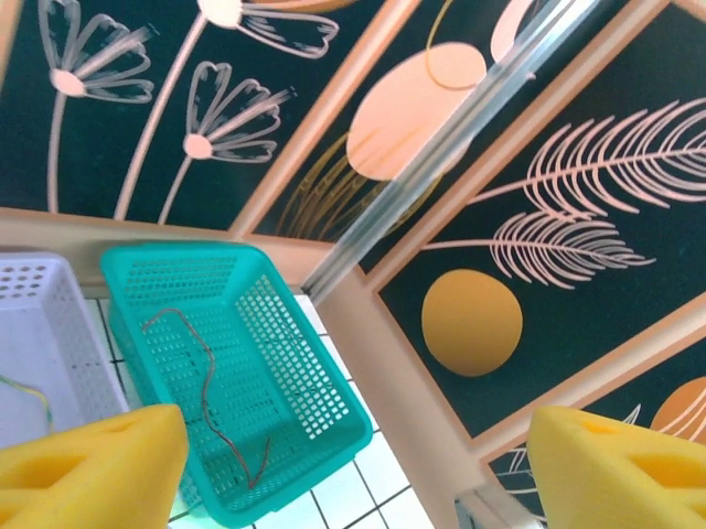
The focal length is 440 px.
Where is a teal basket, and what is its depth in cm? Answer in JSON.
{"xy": [278, 388], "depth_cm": 66.4}
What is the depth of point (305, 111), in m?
0.56
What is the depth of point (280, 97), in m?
0.53
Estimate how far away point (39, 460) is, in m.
0.07
